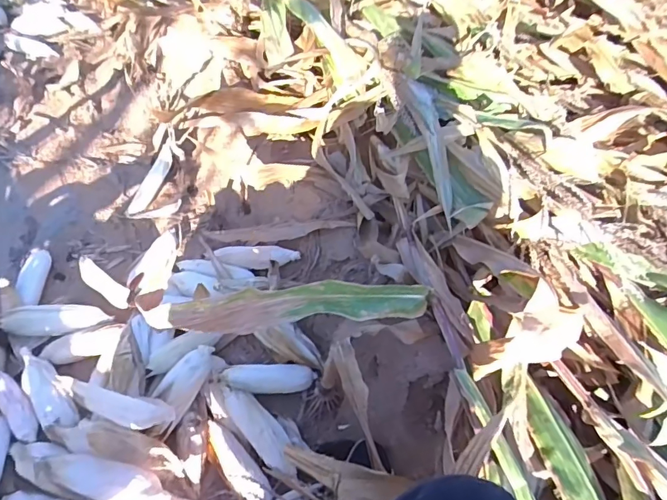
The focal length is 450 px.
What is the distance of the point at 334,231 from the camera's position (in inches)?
43.82

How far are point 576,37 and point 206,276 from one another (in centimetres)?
115.2

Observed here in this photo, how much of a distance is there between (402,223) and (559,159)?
409 millimetres

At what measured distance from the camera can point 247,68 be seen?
1535 millimetres

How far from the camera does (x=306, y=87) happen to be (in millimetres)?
1471

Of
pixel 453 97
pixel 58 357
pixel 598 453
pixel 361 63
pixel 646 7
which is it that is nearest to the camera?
pixel 598 453

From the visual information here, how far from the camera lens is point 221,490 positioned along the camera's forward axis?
836 millimetres

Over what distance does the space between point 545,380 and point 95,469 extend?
88.9 cm

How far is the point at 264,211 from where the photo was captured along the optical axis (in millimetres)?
1252

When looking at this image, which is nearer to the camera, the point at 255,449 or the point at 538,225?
the point at 255,449

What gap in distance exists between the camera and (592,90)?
1.501m

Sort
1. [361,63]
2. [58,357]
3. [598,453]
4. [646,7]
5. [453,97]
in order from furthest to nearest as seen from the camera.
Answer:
1. [646,7]
2. [453,97]
3. [361,63]
4. [58,357]
5. [598,453]

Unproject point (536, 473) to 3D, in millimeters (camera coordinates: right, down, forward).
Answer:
(343, 377, 755)

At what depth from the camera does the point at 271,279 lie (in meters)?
1.003

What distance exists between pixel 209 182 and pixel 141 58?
74.2cm

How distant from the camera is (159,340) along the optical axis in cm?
95.6

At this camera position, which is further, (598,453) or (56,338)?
(56,338)

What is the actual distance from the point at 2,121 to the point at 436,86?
1.372 metres

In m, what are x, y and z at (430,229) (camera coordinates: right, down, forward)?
(0.257, -0.054, 1.180)

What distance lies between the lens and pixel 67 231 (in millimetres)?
1199

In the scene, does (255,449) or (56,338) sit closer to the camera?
(255,449)

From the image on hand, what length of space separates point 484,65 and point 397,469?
3.800 ft

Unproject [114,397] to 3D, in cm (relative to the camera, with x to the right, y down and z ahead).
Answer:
(-38.9, 26.1, 79.1)
